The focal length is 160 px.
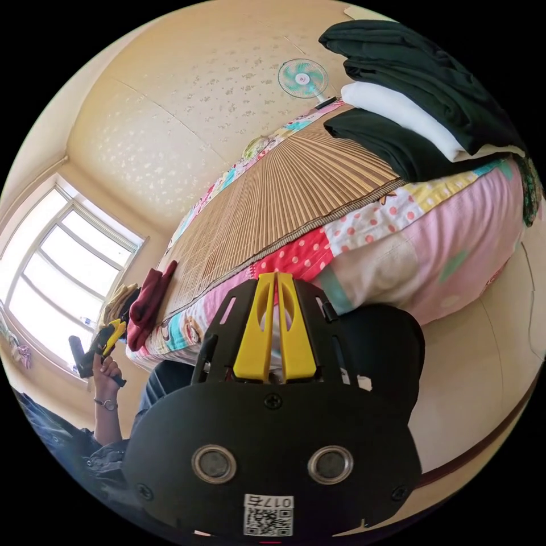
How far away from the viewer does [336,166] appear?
258mm

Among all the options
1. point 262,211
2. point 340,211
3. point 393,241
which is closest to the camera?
point 393,241

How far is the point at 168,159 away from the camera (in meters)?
1.31

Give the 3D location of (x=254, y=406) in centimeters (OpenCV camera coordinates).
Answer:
(-0.6, 4.2, 4.2)

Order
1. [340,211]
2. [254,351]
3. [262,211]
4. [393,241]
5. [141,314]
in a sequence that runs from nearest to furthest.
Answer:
[254,351] → [393,241] → [340,211] → [262,211] → [141,314]

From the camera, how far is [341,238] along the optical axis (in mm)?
167

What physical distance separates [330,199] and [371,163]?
0.11 meters

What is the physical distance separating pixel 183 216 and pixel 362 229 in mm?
2372

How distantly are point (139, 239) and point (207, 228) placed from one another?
77.38 inches

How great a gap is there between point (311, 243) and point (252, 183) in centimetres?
51.0

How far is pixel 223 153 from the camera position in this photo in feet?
4.53

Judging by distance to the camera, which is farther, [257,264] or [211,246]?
[211,246]

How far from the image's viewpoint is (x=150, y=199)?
1.65 metres

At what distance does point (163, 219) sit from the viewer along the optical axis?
1.92 meters

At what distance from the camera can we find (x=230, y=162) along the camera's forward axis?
1.47 m

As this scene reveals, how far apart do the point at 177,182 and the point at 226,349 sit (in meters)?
2.26

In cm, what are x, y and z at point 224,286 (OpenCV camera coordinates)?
(-8.8, 1.4, 27.6)

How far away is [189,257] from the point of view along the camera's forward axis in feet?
2.00

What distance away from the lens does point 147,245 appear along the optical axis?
5.880 feet

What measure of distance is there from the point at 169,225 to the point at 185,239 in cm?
157.1

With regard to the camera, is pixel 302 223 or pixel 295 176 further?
pixel 295 176

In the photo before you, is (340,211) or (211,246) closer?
(340,211)

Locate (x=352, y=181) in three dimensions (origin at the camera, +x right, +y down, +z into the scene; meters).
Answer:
(0.123, -0.153, 0.208)
